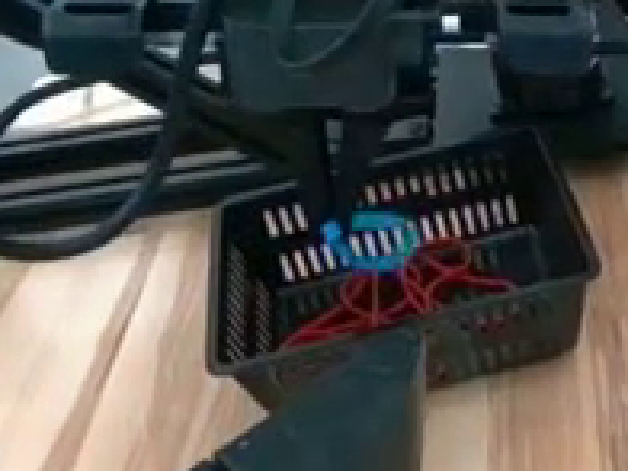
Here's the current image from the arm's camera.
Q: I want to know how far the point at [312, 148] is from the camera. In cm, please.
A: About 38.0 cm
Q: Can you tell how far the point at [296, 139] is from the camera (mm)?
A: About 378 mm
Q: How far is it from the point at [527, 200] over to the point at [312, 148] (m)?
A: About 0.150 m
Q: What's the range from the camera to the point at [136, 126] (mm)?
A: About 641 mm
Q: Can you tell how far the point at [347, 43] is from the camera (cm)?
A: About 29.6 cm
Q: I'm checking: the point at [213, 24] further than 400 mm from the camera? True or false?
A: False
